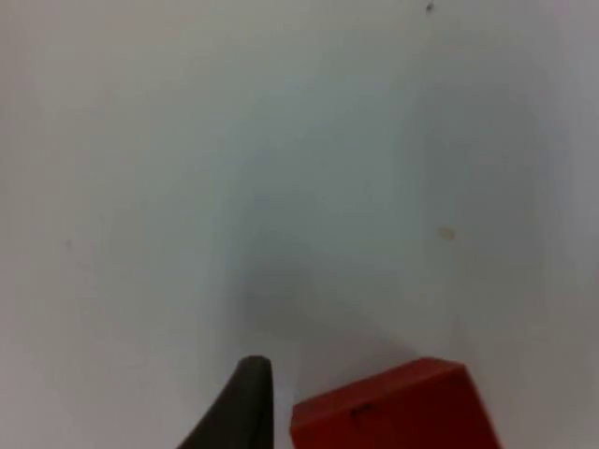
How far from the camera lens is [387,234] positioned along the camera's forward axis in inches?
7.57

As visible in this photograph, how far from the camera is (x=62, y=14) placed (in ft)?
0.69

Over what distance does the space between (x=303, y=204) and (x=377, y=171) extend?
1.10 inches

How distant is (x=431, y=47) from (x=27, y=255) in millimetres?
158

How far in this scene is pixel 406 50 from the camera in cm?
20.6

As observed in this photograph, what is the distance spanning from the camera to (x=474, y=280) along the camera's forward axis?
189 millimetres

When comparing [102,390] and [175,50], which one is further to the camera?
[175,50]

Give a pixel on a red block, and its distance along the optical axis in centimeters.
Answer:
(388, 412), 13.7 centimeters

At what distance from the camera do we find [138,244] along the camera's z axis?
19.2 cm

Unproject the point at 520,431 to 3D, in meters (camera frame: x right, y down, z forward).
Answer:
(0.069, 0.059, 0.178)

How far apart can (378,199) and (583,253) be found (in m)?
0.07

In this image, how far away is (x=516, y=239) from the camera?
191 millimetres

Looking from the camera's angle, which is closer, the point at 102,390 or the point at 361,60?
the point at 102,390

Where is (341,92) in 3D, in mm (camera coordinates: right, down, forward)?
(15, -53, 203)

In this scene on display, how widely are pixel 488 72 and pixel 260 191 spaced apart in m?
0.09

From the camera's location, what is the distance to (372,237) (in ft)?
0.63

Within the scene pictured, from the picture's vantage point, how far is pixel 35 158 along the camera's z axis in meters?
0.20
